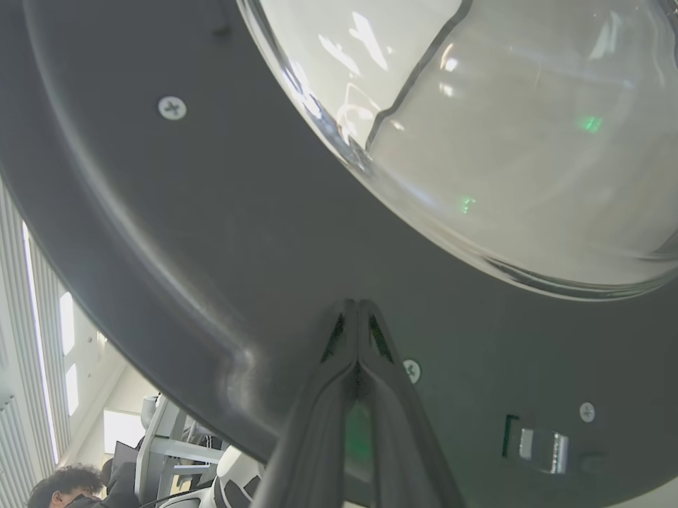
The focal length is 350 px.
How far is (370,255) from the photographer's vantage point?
0.377 ft

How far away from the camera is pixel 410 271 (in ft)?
0.380

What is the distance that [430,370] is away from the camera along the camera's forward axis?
0.117 metres

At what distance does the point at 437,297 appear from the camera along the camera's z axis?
11.8 cm

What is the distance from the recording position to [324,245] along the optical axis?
0.115 meters

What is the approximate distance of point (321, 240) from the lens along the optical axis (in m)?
0.115

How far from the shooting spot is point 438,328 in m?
0.117

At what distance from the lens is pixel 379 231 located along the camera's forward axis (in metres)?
0.116

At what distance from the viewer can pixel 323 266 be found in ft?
0.372
